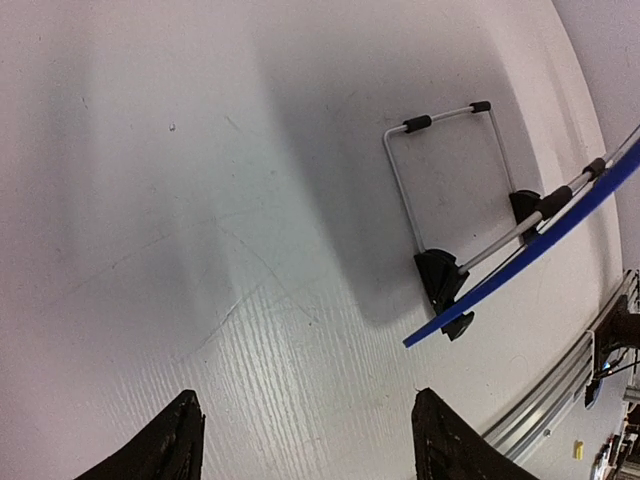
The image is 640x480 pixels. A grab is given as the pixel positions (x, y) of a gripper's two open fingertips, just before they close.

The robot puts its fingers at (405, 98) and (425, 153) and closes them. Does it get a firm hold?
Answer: Yes

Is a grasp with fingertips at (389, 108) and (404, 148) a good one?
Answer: No

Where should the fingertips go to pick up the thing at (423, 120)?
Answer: [[408, 111], [422, 137]]

